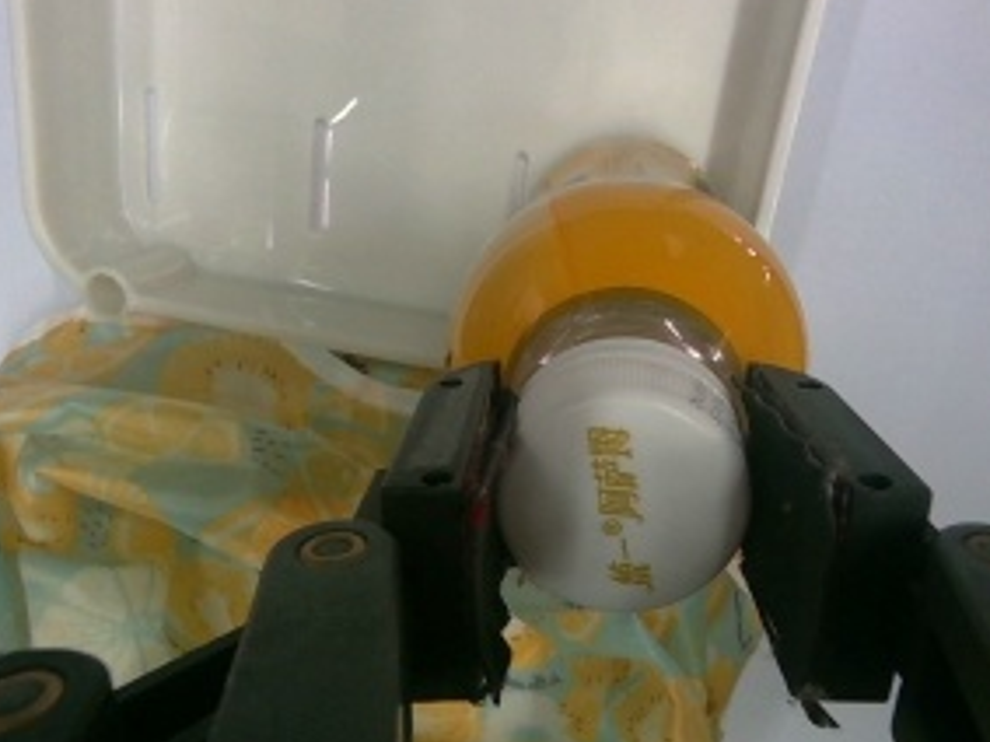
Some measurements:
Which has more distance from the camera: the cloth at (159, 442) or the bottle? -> cloth
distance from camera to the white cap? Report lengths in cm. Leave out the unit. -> 9.2
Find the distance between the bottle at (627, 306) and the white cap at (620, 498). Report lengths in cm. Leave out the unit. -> 4.0
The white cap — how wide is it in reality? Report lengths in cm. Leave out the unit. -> 2.9
